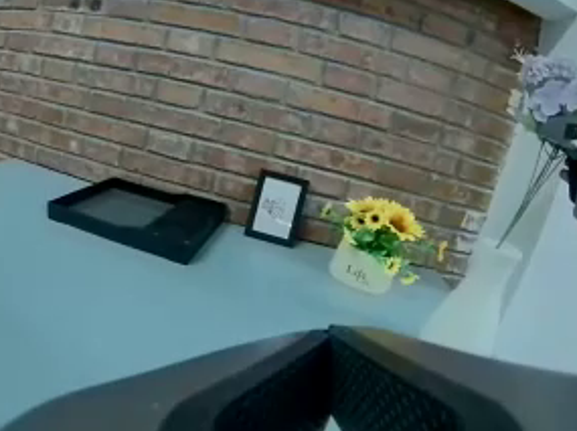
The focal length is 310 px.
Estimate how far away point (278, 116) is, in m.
0.665
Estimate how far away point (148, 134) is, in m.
0.665
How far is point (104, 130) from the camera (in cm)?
65.8
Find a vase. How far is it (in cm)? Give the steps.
Location: (353, 268)
Edges: (336, 253), (386, 291)
Size in the image = √((386 − 336)² + (291 − 253)²) = 63 px
Actual size ≈ 12.0 cm
Depth = focal length × actual size / size in the image = 310 × 12.0 / 63 = 59.0 cm
